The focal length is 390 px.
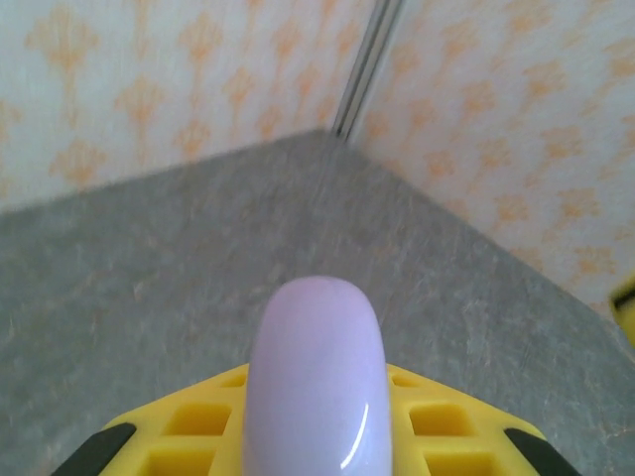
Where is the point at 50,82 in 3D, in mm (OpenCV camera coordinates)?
(-236, -140, 347)

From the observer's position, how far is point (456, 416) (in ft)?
0.22

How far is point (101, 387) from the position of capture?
29.1cm

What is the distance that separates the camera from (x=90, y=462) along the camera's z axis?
55 millimetres

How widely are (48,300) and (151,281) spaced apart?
0.276ft

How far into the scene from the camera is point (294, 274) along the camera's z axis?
43.5cm

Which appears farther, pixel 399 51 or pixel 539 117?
pixel 399 51

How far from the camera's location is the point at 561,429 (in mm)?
385

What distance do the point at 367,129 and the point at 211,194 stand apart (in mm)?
383

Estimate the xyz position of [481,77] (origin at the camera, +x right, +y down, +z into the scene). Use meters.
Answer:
(0.260, -0.248, 0.597)

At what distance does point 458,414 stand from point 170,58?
45.6cm

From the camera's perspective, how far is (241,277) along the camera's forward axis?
16.16 inches

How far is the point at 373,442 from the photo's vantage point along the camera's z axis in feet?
0.19

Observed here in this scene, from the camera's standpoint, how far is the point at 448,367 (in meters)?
0.40

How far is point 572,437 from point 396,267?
248 millimetres

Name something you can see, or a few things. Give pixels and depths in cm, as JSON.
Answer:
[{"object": "lilac case", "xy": [316, 338], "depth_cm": 7.0}]

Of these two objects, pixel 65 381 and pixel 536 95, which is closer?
pixel 65 381
